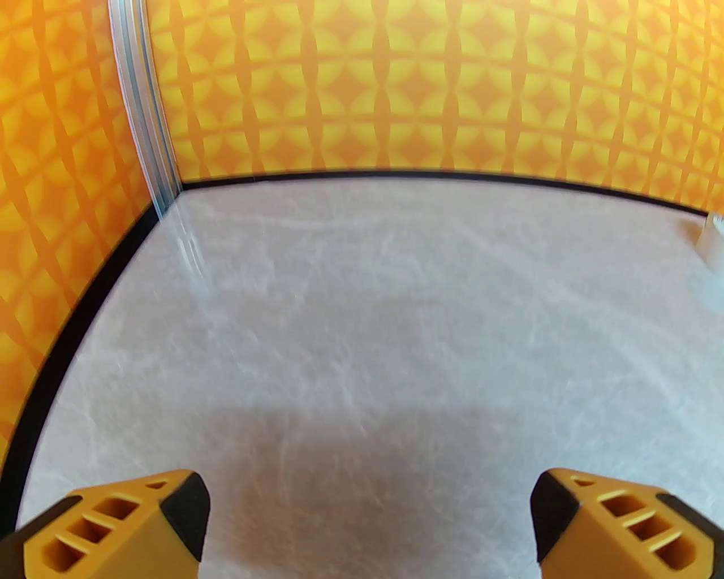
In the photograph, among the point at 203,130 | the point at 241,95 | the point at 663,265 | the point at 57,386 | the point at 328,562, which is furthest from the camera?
the point at 203,130

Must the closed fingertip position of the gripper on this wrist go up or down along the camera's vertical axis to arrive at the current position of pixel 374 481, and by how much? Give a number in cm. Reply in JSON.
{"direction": "down", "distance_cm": 4.3}

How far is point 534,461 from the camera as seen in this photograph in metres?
0.176

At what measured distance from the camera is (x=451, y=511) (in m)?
0.162

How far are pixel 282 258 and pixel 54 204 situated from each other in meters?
0.239

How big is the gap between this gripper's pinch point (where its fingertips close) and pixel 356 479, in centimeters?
9.6

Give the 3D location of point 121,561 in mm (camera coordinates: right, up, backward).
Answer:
(-45, -49, -47)

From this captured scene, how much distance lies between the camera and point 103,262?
0.336 meters

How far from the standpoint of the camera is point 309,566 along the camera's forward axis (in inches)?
5.70

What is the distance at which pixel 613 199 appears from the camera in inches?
14.71

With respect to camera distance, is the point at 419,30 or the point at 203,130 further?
the point at 203,130

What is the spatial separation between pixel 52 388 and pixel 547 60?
57.5 centimetres

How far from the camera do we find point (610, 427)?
18.2 cm

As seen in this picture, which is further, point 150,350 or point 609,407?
point 150,350

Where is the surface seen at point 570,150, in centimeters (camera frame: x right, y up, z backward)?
(26.0, 19.0, -38.4)

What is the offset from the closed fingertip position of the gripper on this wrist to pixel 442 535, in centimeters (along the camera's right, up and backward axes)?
(4.4, -6.5, -6.2)

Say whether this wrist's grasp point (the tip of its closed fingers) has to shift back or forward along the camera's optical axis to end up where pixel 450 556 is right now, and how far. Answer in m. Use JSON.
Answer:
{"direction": "forward", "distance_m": 0.053}

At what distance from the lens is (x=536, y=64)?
317 millimetres

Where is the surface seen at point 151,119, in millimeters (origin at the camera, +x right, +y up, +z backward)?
(-251, 222, -360)

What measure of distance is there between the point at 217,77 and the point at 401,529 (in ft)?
1.486

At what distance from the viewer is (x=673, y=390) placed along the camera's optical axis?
19.1 centimetres

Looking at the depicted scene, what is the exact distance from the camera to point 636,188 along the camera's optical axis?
399 millimetres

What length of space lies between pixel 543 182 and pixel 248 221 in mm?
347

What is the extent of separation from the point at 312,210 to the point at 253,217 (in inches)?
2.31

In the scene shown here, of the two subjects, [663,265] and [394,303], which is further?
[663,265]

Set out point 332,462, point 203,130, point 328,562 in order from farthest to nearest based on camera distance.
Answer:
point 203,130
point 332,462
point 328,562

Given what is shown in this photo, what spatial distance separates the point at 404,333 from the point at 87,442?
0.228 meters
